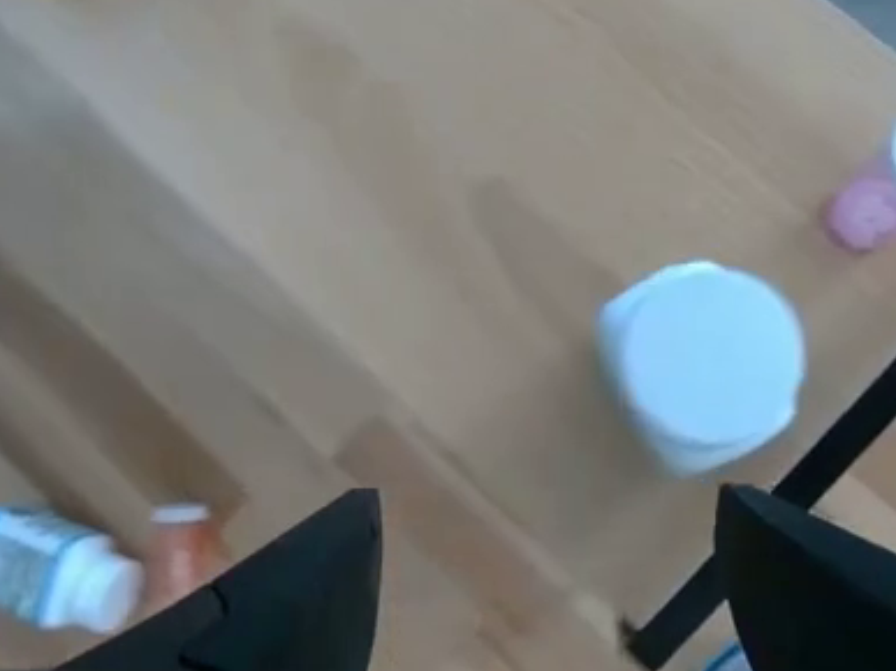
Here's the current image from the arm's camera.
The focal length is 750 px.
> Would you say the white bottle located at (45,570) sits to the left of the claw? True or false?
true
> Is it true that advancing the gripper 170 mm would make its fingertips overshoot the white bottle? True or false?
false
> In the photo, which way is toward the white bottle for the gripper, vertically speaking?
down
